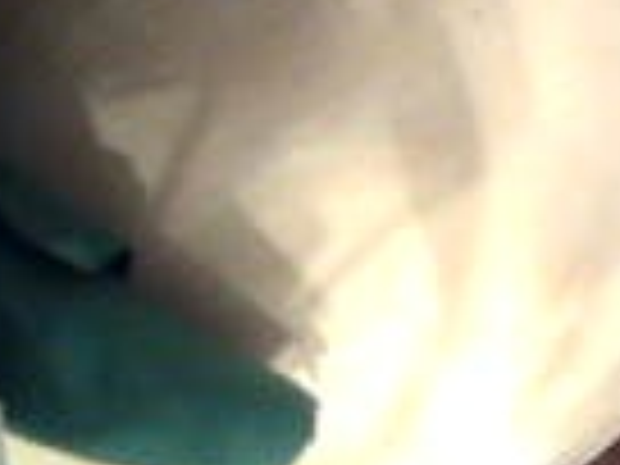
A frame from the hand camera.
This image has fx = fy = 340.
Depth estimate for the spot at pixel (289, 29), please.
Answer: Its depth is about 2.2 inches.
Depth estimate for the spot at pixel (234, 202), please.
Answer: Its depth is about 2.8 inches.
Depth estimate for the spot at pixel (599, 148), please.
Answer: Its depth is about 2.9 inches.
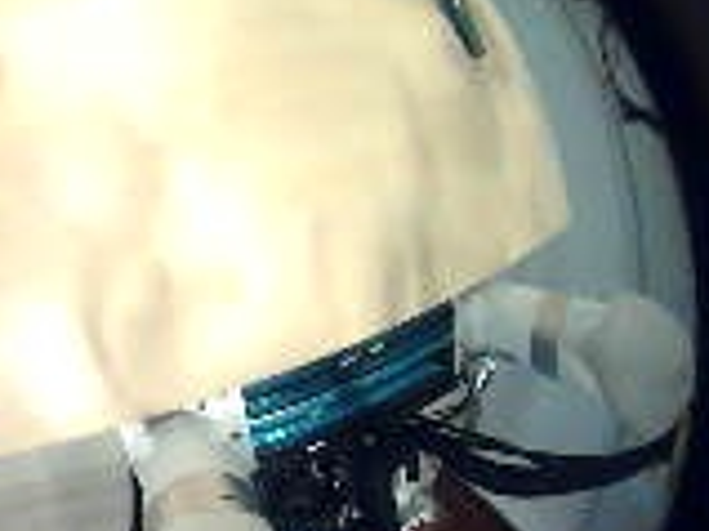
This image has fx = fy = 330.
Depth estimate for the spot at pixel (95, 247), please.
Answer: Its depth is about 8.6 inches.
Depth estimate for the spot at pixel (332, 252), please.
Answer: Its depth is about 13.9 inches.
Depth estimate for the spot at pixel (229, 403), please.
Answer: Its depth is about 13.1 inches.
